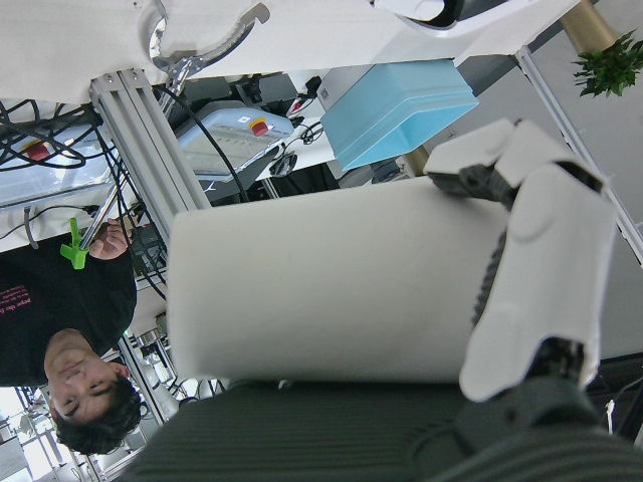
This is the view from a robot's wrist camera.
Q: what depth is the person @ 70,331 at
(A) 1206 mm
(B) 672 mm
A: A
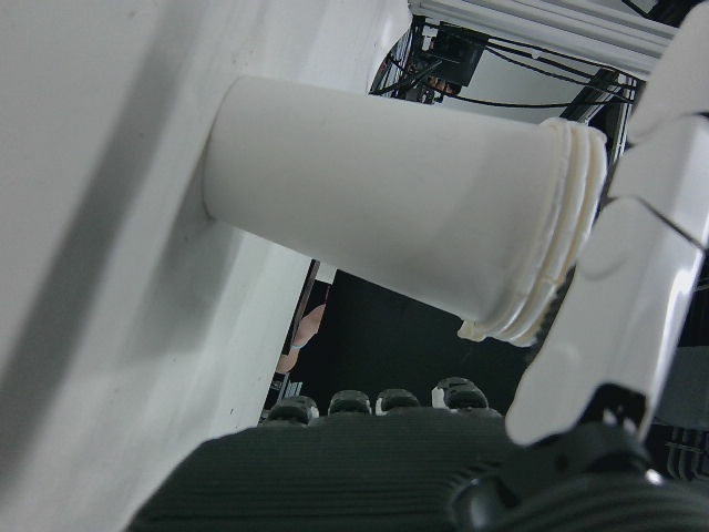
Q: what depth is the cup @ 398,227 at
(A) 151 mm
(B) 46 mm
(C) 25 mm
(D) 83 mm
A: A
